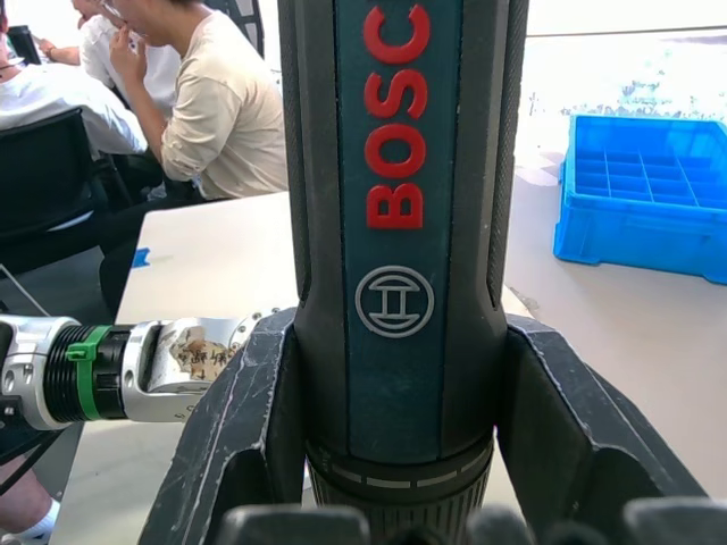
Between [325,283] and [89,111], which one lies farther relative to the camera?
[89,111]

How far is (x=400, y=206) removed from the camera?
0.210 ft

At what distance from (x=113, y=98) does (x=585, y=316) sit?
1249 mm

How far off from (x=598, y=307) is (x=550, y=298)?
1.67 inches

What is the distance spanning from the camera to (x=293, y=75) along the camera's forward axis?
0.208 ft

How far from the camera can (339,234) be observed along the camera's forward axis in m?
0.07

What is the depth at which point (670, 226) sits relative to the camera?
420 millimetres

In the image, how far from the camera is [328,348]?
0.238 ft

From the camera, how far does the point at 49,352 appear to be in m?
0.25

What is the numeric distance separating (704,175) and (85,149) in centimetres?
131.0

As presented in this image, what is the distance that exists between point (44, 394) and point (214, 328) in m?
0.10

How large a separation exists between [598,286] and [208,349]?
1.210 ft

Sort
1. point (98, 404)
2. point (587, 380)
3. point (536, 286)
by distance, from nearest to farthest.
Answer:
1. point (587, 380)
2. point (98, 404)
3. point (536, 286)

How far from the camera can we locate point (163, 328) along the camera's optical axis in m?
0.27

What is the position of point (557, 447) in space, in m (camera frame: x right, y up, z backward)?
(0.027, -0.025, -0.063)

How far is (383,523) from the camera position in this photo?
80 millimetres

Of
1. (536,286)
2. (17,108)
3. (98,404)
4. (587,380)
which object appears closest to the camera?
(587,380)

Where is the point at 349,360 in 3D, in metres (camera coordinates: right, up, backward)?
(-0.003, -0.015, -0.073)

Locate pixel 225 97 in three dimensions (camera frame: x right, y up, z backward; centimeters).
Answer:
(-29.2, 35.5, -91.4)

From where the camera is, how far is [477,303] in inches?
2.73

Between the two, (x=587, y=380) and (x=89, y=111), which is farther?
(x=89, y=111)

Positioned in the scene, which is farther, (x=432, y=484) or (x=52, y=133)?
(x=52, y=133)

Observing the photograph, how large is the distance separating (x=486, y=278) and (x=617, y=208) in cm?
42.6
